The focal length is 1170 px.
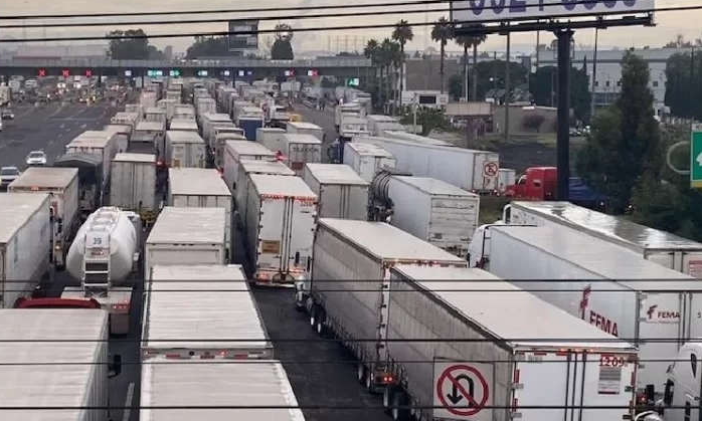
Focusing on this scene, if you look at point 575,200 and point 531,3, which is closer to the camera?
point 531,3

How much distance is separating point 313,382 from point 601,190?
3405 centimetres

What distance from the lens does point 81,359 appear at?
712 inches

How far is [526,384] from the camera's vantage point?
17.5m

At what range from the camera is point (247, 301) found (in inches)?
897

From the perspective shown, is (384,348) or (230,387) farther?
(384,348)

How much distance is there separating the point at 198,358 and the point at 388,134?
60024mm

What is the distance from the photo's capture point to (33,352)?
18.3 metres

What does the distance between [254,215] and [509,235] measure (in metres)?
11.0

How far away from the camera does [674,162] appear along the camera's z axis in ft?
171

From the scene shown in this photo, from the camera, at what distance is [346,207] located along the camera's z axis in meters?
42.9

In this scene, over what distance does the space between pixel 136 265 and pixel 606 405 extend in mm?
20198

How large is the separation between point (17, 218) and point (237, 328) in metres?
13.8

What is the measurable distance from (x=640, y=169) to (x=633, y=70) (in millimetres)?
4753

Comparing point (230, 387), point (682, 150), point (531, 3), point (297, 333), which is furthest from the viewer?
point (682, 150)

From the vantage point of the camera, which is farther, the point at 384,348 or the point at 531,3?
the point at 531,3

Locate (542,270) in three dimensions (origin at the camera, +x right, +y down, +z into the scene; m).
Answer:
(4.58, 1.45, 28.24)

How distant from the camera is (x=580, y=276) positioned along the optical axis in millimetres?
25539

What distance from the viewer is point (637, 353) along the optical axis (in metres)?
17.6

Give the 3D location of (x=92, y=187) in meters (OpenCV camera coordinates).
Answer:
(-11.20, -1.00, 50.29)

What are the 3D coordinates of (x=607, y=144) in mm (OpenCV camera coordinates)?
(12464, -3219, 57549)

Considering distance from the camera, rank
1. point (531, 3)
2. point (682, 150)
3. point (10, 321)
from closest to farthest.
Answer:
point (10, 321) → point (531, 3) → point (682, 150)

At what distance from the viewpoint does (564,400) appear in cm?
1733
